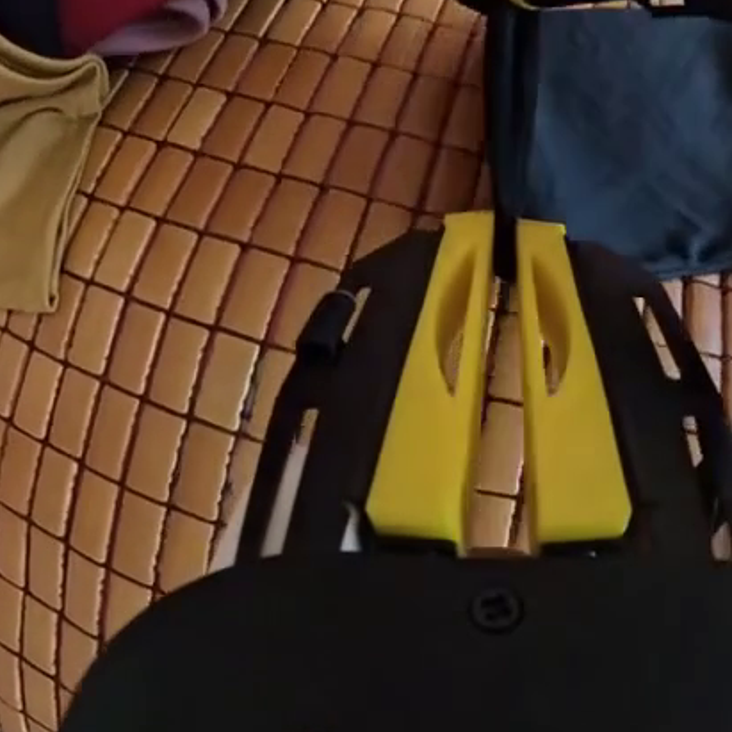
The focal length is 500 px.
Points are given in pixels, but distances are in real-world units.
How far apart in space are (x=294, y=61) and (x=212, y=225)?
0.093 metres

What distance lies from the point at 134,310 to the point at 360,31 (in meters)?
0.173

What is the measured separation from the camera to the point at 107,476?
0.648 feet

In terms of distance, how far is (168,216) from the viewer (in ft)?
0.689

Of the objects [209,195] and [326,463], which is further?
[209,195]

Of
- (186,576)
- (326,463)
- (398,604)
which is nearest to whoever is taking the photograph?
(398,604)

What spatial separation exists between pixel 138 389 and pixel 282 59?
16.5 centimetres

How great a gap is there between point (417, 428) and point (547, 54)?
22.4cm

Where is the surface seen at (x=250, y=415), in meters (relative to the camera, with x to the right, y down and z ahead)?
(-0.044, 0.020, 0.197)

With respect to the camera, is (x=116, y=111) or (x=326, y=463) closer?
(x=326, y=463)

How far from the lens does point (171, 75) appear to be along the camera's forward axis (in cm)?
22.2

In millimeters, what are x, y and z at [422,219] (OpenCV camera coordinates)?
(23, -61, 206)

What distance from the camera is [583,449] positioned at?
0.231 feet

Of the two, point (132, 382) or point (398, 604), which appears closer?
point (398, 604)

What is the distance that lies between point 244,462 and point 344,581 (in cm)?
14.3

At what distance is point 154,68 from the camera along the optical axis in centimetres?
22.3

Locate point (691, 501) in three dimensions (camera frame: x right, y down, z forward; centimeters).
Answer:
(4.3, 2.2, 6.0)

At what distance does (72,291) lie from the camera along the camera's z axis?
207 millimetres

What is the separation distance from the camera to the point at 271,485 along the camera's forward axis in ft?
0.255

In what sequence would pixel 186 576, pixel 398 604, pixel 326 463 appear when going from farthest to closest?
pixel 186 576, pixel 326 463, pixel 398 604

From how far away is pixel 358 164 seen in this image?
209 mm

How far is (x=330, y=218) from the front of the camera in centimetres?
20.6
